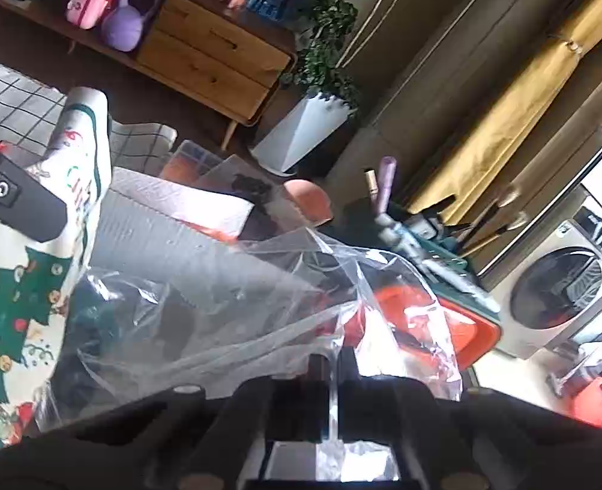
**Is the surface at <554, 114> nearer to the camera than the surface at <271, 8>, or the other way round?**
The surface at <554, 114>

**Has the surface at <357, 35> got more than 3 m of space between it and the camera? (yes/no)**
No

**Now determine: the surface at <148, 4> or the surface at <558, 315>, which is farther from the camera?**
The surface at <558, 315>

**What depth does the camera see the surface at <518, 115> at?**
1.29 m

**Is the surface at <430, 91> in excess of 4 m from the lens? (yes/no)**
No

